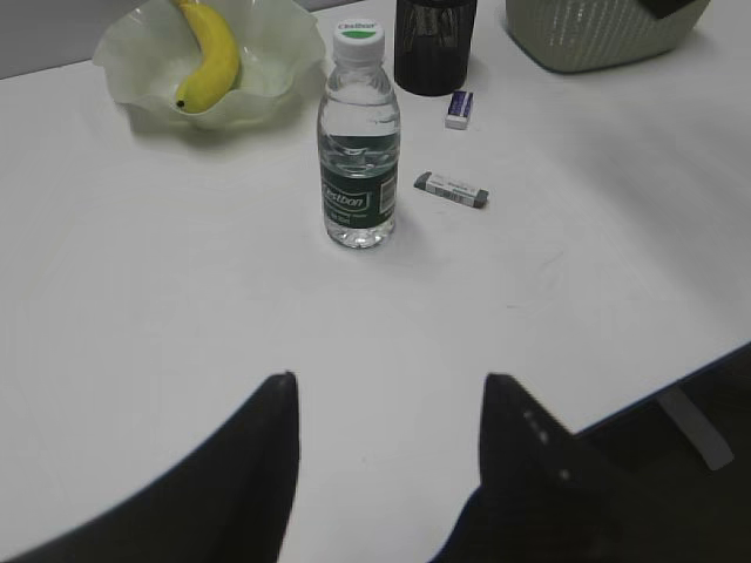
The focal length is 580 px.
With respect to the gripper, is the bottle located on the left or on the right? left
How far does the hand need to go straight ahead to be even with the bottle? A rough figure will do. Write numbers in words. two hundred seventy-five millimetres
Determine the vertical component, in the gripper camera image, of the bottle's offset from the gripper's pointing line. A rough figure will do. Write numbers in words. up fourteen millimetres
